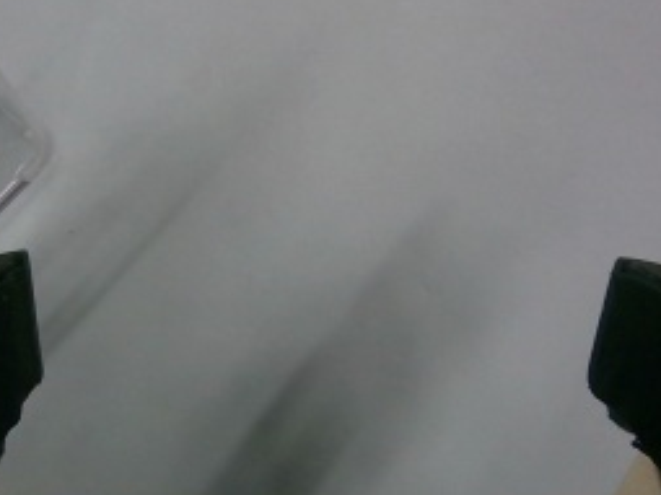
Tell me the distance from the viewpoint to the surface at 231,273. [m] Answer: about 0.162m
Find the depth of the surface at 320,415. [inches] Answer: about 6.2in
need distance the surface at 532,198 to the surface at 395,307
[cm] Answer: about 5.7cm
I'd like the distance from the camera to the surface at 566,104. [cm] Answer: about 19.5cm
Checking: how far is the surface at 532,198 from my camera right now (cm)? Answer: about 18.5cm
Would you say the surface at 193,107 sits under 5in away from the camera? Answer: no
